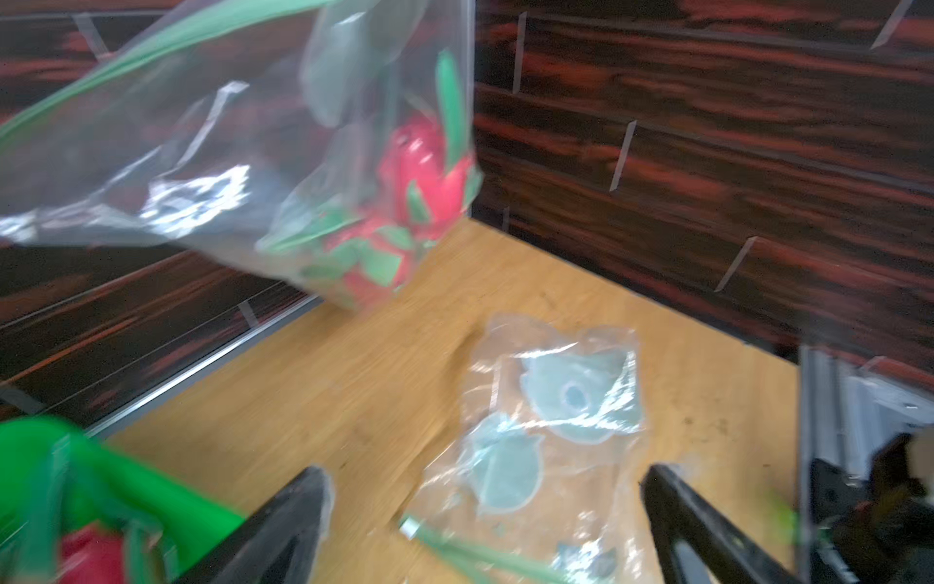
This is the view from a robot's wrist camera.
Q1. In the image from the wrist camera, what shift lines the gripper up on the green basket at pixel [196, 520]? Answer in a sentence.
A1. Lining up the fingers on the green basket at pixel [196, 520] means moving them 23.4 cm left and 18.8 cm down.

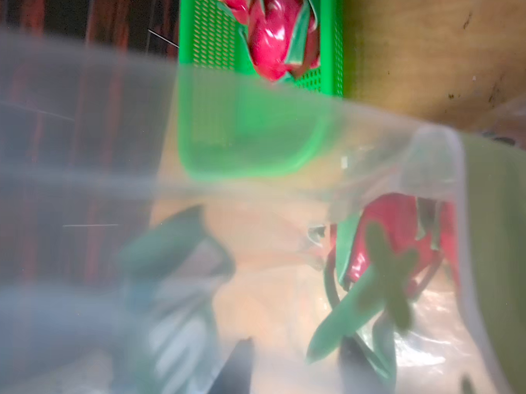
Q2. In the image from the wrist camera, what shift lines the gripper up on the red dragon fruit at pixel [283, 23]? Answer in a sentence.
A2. Lining up the fingers on the red dragon fruit at pixel [283, 23] means moving them 0.9 cm left and 12.8 cm up.

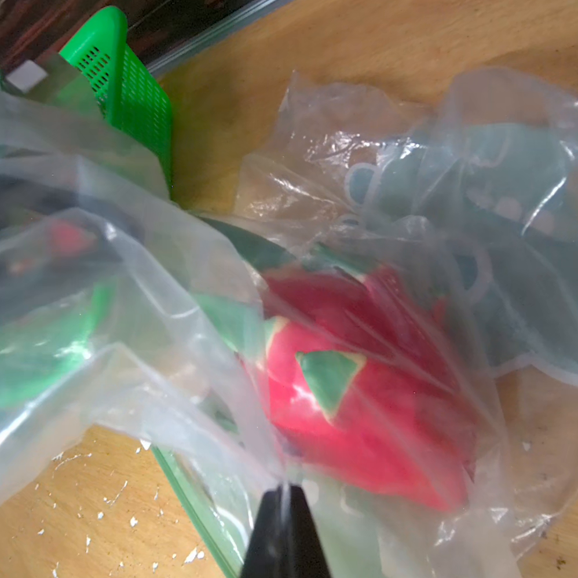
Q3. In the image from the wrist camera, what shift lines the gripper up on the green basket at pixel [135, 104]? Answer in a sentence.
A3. Lining up the fingers on the green basket at pixel [135, 104] means moving them 13.8 cm left and 6.8 cm up.

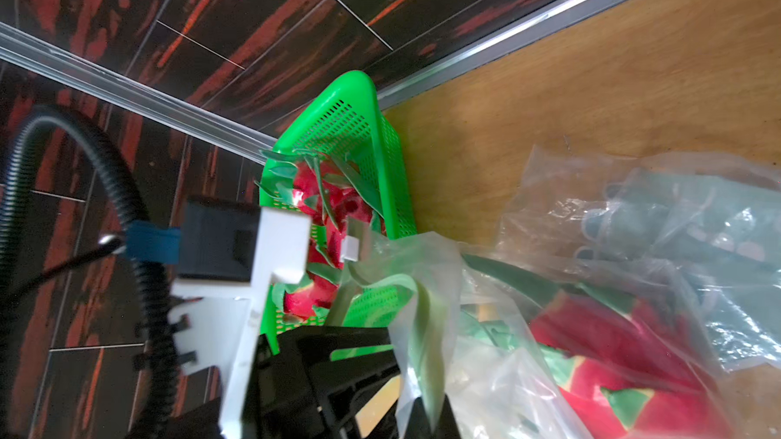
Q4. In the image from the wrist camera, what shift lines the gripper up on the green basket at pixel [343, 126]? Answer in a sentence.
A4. Lining up the fingers on the green basket at pixel [343, 126] means moving them 12.6 cm left and 3.9 cm up.

